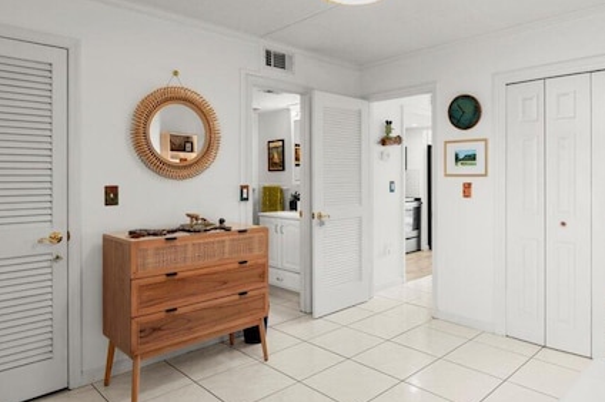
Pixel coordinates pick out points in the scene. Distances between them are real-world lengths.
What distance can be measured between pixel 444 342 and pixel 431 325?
0.40m

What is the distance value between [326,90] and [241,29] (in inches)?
44.9

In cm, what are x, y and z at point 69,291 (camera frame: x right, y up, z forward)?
(-148, -57, 294)

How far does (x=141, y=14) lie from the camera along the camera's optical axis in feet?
10.3

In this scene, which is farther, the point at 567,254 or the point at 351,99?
the point at 351,99

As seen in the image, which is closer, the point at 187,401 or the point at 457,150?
the point at 187,401

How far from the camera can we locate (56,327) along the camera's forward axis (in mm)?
2910

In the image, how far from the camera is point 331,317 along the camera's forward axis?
4244mm

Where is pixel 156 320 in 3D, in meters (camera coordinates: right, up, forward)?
(-0.88, -0.72, 2.78)

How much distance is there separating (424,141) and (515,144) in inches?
170

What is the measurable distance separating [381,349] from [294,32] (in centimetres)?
268

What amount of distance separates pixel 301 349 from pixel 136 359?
4.18 feet

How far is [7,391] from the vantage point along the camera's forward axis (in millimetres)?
2740

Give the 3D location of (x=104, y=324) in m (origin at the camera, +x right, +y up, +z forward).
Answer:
(-1.30, -0.81, 3.05)

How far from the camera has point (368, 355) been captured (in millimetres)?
3341

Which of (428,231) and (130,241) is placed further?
(428,231)

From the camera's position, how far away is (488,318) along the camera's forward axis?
3.74m

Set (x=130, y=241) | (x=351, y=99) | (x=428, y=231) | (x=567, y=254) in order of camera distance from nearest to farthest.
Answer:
(x=130, y=241) → (x=567, y=254) → (x=351, y=99) → (x=428, y=231)

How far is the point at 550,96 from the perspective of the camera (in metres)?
3.26

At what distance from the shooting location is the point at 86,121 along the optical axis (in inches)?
116

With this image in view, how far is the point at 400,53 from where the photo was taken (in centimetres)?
418

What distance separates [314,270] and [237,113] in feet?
5.32

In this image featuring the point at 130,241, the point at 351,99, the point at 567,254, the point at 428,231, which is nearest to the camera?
the point at 130,241
